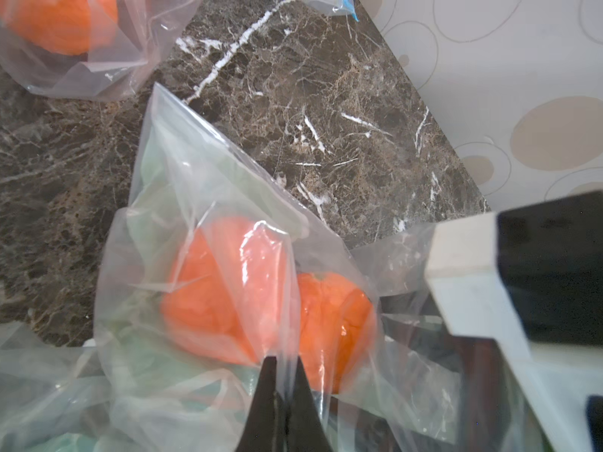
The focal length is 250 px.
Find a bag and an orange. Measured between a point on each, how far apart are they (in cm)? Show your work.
Bag: at (109, 49), depth ≈ 13.8 cm
Orange: at (71, 27), depth ≈ 12.7 cm
Difference across the image ≈ 1.3 cm
Depth difference = 13.8 - 12.7 = 1.1 cm
Total distance = √(difference across the image² + depth difference²) = √(1.3² + 1.1²) = 1.7 cm
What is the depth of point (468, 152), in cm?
45.5
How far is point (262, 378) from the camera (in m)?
0.08
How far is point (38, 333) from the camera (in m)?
0.13
